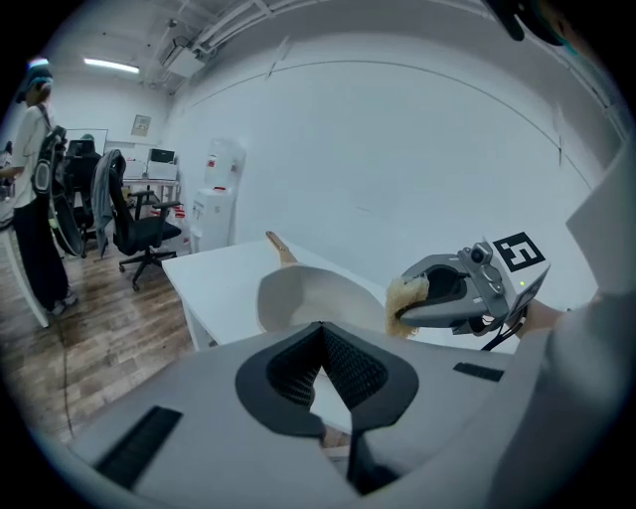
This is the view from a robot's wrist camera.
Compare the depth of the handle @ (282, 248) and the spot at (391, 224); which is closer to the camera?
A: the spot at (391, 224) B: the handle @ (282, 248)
B: the handle @ (282, 248)
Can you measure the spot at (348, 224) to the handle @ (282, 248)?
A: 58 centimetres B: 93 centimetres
A: 58 centimetres
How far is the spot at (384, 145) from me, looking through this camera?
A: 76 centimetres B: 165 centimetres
A: 76 centimetres
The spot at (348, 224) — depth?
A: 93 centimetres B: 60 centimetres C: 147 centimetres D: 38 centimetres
A: 93 centimetres
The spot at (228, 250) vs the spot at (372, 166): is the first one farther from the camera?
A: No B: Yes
A: No
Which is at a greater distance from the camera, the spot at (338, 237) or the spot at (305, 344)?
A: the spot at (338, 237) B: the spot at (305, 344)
A: the spot at (338, 237)
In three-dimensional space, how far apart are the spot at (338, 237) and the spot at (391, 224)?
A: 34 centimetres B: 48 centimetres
A: 34 centimetres
